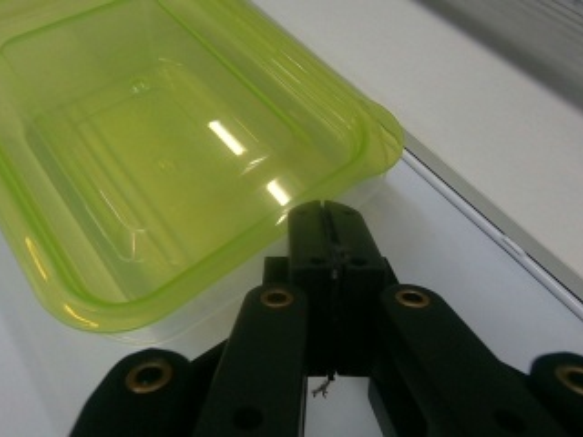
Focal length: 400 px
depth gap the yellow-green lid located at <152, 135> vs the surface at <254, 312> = 4.5 inches
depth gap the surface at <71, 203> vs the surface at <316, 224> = 2.6 inches
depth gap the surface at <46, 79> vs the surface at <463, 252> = 1.1 inches
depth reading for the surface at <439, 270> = 6.2 inches
